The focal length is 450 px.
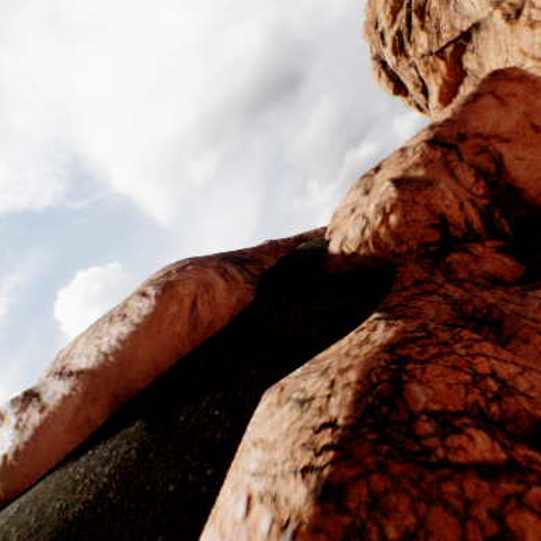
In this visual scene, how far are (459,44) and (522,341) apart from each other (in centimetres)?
3734

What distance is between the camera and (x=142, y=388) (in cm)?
634

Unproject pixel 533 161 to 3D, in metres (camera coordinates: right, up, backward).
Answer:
(4.40, 1.79, -7.27)

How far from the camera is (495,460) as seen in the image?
8.43ft

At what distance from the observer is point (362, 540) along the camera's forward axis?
2.41 metres

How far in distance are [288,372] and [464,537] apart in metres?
3.04

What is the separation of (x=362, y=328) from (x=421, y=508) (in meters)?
2.51

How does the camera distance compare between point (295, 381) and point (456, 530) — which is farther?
point (295, 381)

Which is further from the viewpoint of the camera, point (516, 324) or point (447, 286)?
point (447, 286)

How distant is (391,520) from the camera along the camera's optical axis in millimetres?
2428

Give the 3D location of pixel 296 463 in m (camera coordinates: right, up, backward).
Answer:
(0.18, -1.31, -2.94)

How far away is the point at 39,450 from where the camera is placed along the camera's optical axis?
19.5 ft

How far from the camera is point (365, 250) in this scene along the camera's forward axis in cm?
669

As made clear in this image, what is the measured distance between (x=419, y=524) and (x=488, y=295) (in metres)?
3.52

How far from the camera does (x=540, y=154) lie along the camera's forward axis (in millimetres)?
7307

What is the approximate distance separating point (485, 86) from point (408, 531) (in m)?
8.47

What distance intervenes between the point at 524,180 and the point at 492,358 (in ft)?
15.7

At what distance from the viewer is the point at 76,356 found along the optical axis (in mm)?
7427

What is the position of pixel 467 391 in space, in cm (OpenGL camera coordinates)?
(145, -90, -312)

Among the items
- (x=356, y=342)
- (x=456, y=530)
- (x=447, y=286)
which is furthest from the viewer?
(x=447, y=286)

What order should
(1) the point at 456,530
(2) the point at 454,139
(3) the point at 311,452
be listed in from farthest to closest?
(2) the point at 454,139, (3) the point at 311,452, (1) the point at 456,530

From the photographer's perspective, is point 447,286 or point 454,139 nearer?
point 447,286

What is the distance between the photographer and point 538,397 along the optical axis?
326cm
